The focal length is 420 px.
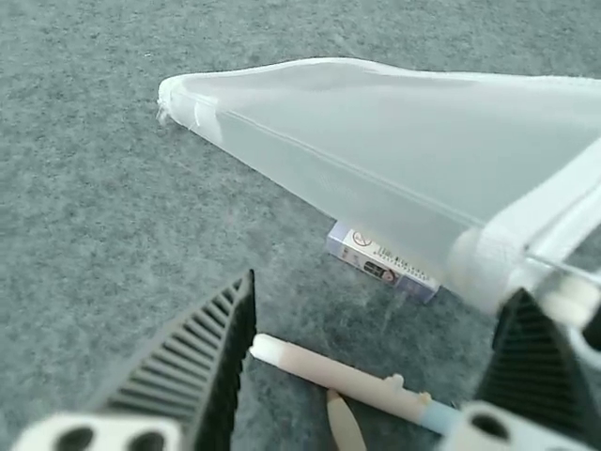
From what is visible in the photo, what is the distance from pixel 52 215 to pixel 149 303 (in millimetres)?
75

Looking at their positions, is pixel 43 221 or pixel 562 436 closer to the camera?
pixel 562 436

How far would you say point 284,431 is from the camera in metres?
0.17

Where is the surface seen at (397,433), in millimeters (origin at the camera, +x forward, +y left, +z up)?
(171, -39, -82)

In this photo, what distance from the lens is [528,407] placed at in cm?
7.8

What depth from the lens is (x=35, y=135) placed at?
249 millimetres

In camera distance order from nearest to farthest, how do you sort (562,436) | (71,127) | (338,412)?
1. (562,436)
2. (338,412)
3. (71,127)

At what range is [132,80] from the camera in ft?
0.91

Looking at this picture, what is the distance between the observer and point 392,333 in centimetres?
19.3

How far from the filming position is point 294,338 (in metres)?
0.19

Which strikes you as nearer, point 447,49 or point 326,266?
point 326,266

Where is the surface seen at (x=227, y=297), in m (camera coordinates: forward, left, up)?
(0.108, 0.019, -0.017)

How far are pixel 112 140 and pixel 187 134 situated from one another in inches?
1.70

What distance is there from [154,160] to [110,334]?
10.0 cm

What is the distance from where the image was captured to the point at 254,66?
11.42 inches

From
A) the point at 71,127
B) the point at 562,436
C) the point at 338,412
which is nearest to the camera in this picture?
the point at 562,436

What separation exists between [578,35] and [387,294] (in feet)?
0.89

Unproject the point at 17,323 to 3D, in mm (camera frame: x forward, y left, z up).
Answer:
(187, 125, -41)

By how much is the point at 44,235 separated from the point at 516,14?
363 millimetres

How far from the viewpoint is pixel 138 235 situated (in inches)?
8.51

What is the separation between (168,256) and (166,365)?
12.7 centimetres

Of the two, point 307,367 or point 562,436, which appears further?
point 307,367

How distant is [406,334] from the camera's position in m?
0.19
